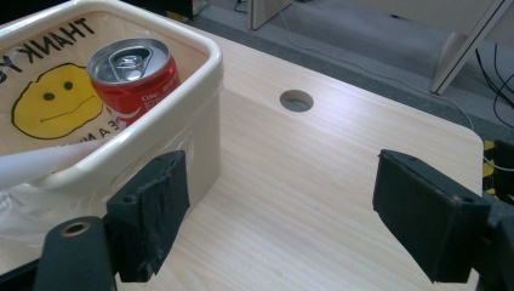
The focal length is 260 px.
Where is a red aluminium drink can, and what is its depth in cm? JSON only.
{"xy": [131, 68], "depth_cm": 17.4}
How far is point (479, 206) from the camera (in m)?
0.062
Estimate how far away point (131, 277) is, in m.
0.068
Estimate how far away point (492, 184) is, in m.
1.076
